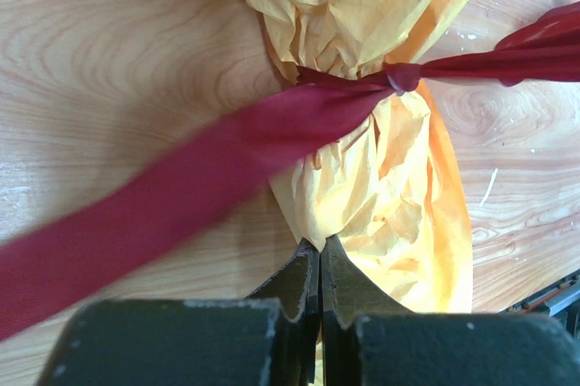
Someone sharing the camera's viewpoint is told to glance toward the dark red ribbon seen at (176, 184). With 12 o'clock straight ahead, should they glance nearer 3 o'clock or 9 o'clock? 9 o'clock
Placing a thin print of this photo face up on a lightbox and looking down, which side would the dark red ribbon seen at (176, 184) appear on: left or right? left
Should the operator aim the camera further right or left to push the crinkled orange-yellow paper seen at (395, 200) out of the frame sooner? left
